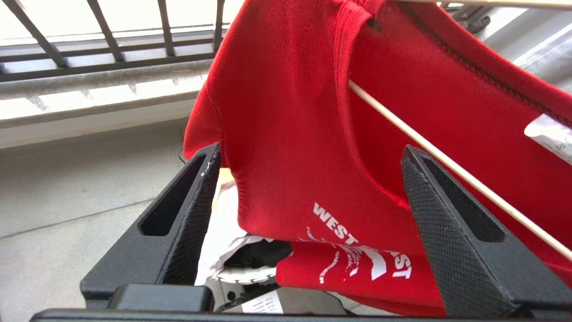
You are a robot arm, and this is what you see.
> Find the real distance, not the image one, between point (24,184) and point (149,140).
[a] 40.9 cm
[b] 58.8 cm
[a]
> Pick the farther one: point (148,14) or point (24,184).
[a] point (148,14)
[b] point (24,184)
[b]
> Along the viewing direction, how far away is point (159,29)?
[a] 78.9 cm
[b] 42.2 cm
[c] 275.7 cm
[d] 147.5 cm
[a]
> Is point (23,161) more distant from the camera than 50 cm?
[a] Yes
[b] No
[a]
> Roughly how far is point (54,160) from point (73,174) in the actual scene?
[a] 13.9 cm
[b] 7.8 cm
[b]
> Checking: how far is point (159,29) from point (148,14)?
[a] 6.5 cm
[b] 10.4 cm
[a]
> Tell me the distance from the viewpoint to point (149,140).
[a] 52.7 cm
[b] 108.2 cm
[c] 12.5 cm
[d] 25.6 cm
[b]
